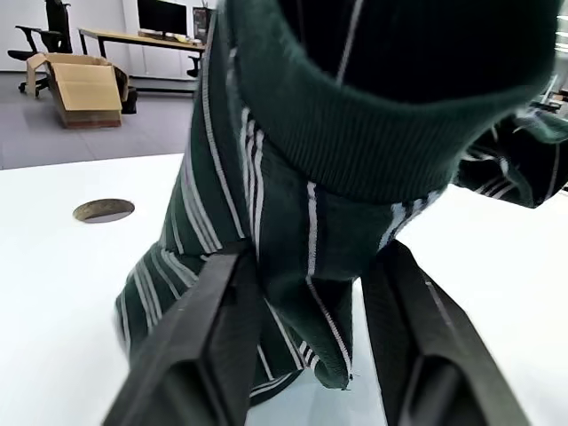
Prompt: What's the distance to the point at <311, 288> from the camera position?
A: 15.1 cm B: 4.6 cm C: 2.6 cm D: 8.3 cm
Response: D

Prompt: The point at <311, 288> and the point at <245, 248>: distance?
A: 5.2 cm B: 1.1 cm C: 2.4 cm D: 11.1 cm
Response: C

Prompt: What is the distance between the point at <416, 279> and the point at <145, 275>, measured point to point?
A: 28.3 cm B: 8.3 cm C: 15.3 cm
Response: C

Prompt: Which is nearer in depth, the point at <268, 397> or the point at <187, 272>?
A: the point at <187, 272> B: the point at <268, 397>
Response: A

Prompt: Depth reading at the point at <429, 201>?
A: 7.0 cm B: 2.2 cm C: 3.9 cm
Response: A

